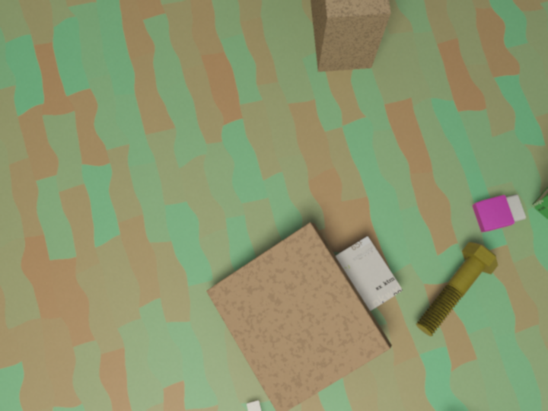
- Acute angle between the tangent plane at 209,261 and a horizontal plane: 0 degrees
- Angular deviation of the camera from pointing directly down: 13 degrees
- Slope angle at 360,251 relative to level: 0 degrees
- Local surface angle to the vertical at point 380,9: 90 degrees
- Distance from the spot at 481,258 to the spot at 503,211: 0.050 m
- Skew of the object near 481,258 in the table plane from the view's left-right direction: 50 degrees
